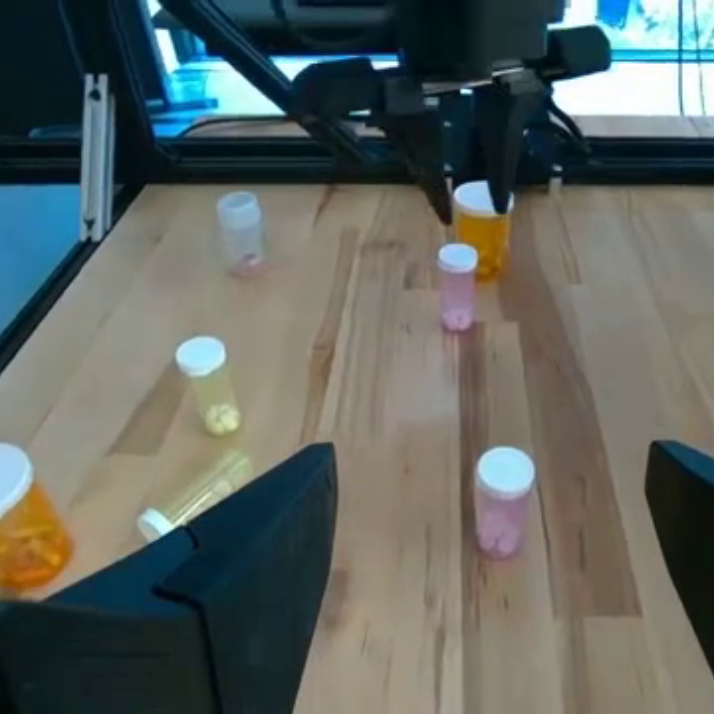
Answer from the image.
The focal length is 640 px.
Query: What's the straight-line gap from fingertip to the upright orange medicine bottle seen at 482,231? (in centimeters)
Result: 40.1 centimeters.
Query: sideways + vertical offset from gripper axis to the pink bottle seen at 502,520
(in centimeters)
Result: Right 1.9 centimeters, then down 12.7 centimeters.
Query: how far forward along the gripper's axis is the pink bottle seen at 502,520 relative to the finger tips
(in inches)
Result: 6.6 inches.
